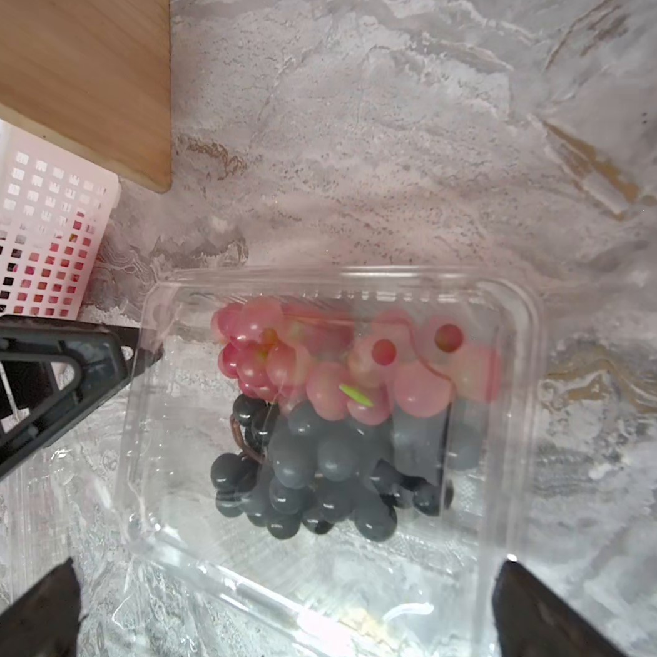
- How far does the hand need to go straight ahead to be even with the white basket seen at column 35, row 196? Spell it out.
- Twenty-six centimetres
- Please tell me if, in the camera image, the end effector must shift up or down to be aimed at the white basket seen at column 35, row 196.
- Up
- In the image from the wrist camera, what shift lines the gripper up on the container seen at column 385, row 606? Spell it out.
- Right: five centimetres, then down: eleven centimetres
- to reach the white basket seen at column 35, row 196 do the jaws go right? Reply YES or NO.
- NO
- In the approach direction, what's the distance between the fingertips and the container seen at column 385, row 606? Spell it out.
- Seven centimetres
